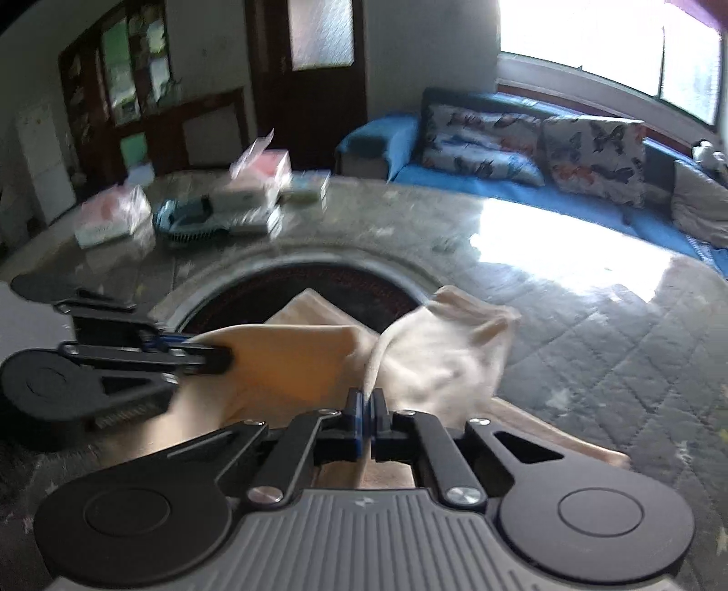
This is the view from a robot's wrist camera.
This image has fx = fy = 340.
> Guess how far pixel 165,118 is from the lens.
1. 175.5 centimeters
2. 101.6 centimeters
1
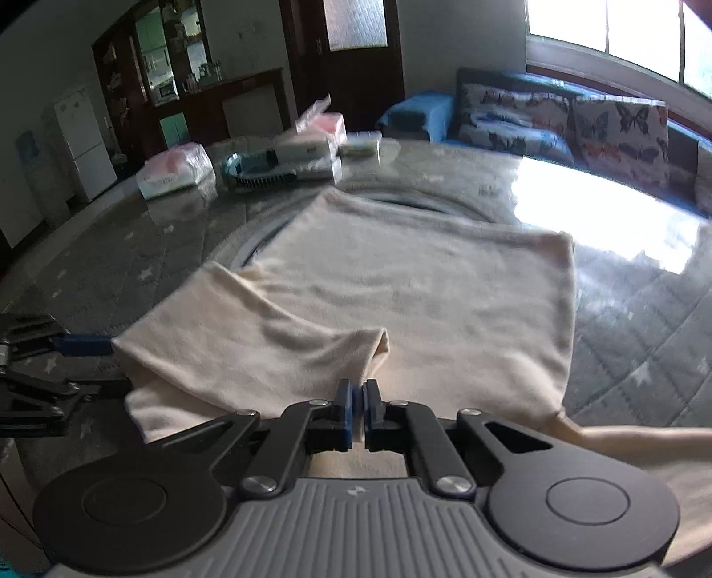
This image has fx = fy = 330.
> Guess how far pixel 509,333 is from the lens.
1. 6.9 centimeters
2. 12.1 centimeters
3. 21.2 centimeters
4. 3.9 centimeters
3
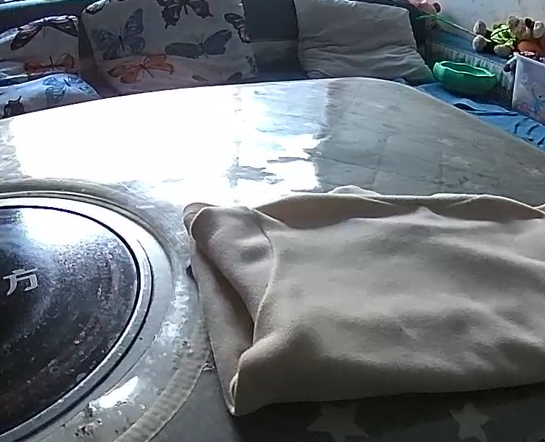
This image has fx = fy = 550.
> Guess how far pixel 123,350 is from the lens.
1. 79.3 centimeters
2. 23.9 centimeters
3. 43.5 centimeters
2
